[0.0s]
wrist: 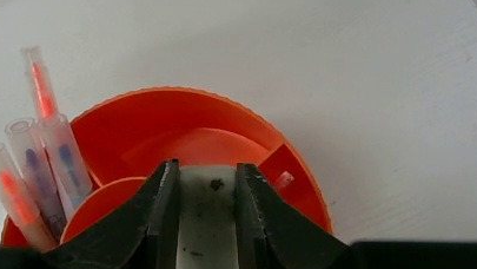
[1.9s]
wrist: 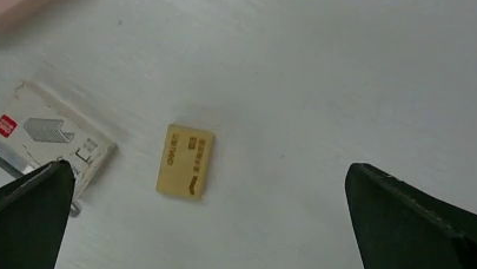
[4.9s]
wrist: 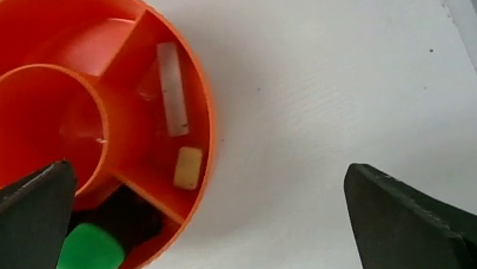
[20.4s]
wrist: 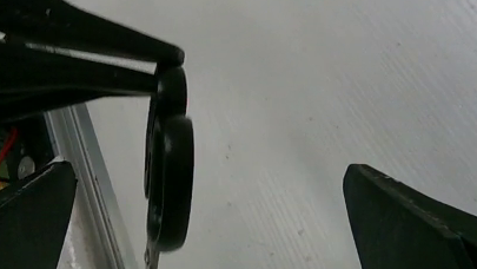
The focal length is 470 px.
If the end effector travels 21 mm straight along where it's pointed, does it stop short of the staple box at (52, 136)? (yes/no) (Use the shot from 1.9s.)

Yes.

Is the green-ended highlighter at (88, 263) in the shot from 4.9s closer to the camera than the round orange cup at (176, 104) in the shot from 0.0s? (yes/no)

Yes.

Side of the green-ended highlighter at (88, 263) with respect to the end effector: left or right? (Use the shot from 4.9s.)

left

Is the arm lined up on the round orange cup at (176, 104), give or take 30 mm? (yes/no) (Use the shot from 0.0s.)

No.

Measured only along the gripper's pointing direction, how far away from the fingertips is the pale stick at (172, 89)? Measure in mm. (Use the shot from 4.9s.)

97

